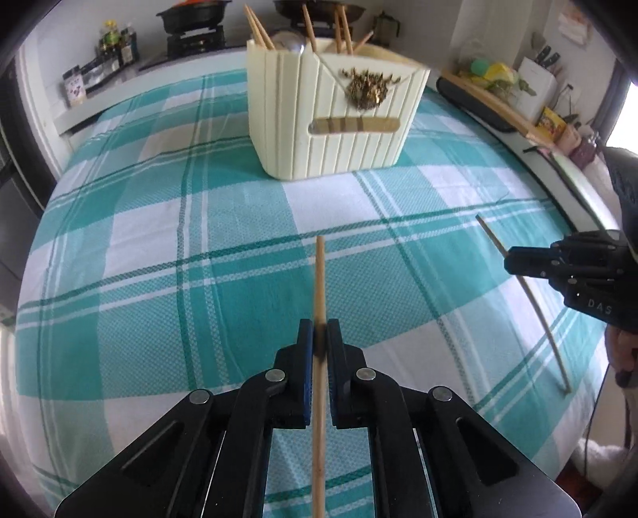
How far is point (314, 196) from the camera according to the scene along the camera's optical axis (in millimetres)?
220

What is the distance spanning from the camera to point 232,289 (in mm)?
164

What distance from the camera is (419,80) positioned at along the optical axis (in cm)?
16.5

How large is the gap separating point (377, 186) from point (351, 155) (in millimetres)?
42

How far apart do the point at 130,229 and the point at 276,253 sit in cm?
14.5

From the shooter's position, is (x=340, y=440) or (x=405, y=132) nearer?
(x=340, y=440)

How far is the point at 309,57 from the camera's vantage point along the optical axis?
126 mm

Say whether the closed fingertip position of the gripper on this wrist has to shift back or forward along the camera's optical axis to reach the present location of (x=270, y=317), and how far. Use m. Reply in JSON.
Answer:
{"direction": "forward", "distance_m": 0.027}

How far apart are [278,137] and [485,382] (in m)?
0.261

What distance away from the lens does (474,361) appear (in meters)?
0.151

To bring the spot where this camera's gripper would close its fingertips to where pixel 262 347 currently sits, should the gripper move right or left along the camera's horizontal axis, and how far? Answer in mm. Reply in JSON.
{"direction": "left", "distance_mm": 34}

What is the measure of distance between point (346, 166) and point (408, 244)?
10.1 cm

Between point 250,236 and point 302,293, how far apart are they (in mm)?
63

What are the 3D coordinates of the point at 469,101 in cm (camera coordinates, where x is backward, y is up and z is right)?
(-42.0, 39.9, 37.5)

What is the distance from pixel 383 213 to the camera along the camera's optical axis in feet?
0.717

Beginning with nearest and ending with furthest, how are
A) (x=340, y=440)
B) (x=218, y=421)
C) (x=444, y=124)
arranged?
1. (x=218, y=421)
2. (x=340, y=440)
3. (x=444, y=124)

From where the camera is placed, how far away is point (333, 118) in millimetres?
181

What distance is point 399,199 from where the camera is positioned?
0.234 metres

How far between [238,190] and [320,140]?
0.088 m

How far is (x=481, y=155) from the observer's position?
33.6cm

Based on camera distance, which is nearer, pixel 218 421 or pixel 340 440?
pixel 218 421

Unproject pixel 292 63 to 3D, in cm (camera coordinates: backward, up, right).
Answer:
(-12.9, 13.9, -1.7)

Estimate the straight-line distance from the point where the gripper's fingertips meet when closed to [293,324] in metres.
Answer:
0.030

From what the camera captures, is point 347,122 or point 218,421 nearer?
point 218,421

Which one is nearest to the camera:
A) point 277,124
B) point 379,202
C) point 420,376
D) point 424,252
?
point 420,376

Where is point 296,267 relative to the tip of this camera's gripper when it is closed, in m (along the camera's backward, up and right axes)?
(-0.049, 0.032, -0.015)

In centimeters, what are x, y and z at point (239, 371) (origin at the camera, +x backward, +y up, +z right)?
(-13.6, -6.6, -4.7)
